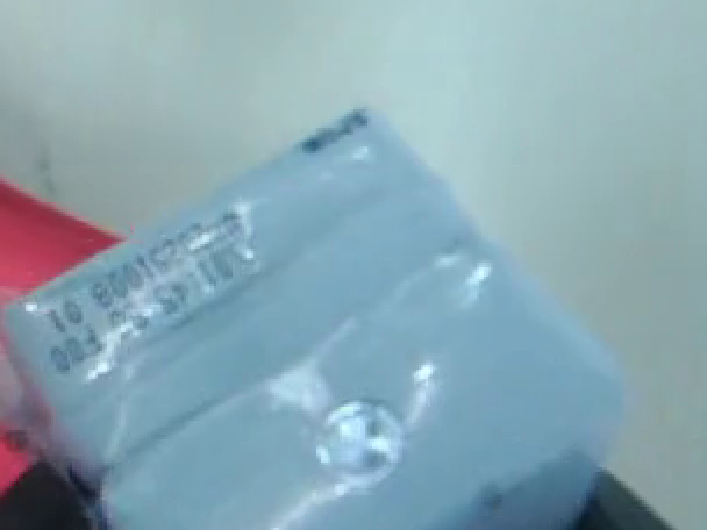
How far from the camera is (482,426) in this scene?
98 mm

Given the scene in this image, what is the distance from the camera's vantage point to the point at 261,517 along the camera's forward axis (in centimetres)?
9.3

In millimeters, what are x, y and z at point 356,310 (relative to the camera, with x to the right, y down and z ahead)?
(0, 4, 100)

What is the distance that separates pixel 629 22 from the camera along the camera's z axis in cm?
42.3

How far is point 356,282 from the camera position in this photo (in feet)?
0.332

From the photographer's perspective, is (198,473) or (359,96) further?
(359,96)

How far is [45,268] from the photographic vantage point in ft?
0.785

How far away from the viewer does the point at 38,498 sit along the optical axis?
10.6 centimetres

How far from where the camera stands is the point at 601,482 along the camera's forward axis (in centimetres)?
11.2

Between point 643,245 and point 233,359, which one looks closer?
point 233,359

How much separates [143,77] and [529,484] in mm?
198

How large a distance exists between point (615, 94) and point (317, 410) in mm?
334

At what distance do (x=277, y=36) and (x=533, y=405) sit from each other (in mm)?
221

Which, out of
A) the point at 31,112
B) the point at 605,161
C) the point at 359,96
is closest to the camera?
the point at 31,112

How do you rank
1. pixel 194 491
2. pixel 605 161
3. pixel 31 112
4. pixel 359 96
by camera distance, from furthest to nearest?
pixel 605 161 → pixel 359 96 → pixel 31 112 → pixel 194 491

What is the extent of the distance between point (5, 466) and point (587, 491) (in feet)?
0.498

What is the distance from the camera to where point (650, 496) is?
0.375m

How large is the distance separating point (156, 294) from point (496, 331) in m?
0.030

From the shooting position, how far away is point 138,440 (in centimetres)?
9.3

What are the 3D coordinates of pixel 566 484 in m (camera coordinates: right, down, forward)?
(0.019, 0.019, 0.102)

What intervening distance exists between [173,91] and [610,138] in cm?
18.2

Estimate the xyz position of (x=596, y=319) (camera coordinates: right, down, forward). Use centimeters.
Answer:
(7.9, 1.8, 37.7)

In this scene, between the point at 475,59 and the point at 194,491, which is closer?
the point at 194,491
